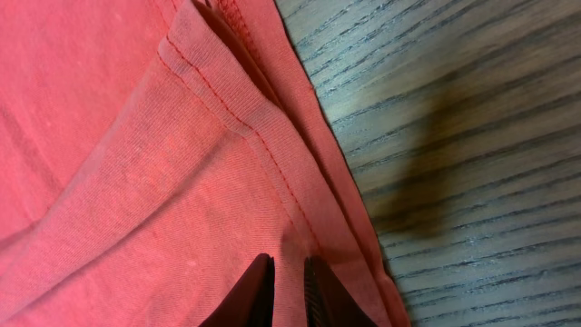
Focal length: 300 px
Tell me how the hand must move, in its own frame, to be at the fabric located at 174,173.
4.4 centimeters left, 2.0 centimeters up, 3.0 centimeters forward
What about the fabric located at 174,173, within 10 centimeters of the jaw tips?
yep
